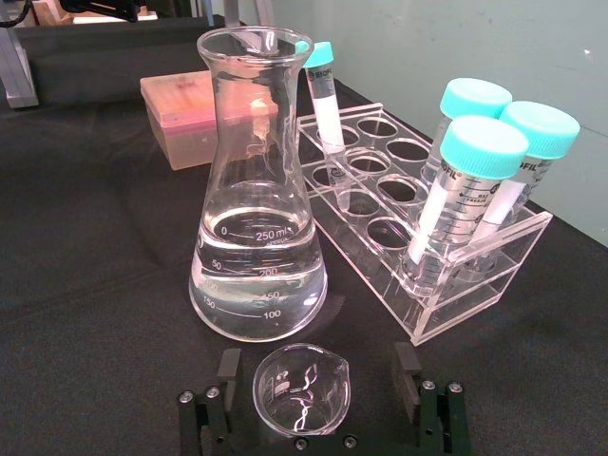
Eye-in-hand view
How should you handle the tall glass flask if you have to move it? Grip it gently but securely and keep it upright, since it is glass, open at the top and holds liquid.
Which object lies further away from the lens, the point at <562, 145> or the point at <518, 352>? the point at <518, 352>
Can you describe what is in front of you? A glass flask partly filled with clear liquid stands on a black surface, with a small empty-looking glass beaker between my gripper fingers. To the right is a clear rack holding tubes with turquoise caps. A translucent box with a pinkish-orange look sits behind the flask.
please estimate depth for the conical flask seen at <256, 256>
No need to be exact. 18 centimetres
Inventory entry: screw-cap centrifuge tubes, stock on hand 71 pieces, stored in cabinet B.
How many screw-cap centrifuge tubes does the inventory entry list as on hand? The entry lists 71 pieces on hand.
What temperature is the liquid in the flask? I can't tell the liquid's temperature from a photo.
Which one is deeper in the image, the point at <518, 43> or the point at <355, 327>? the point at <518, 43>
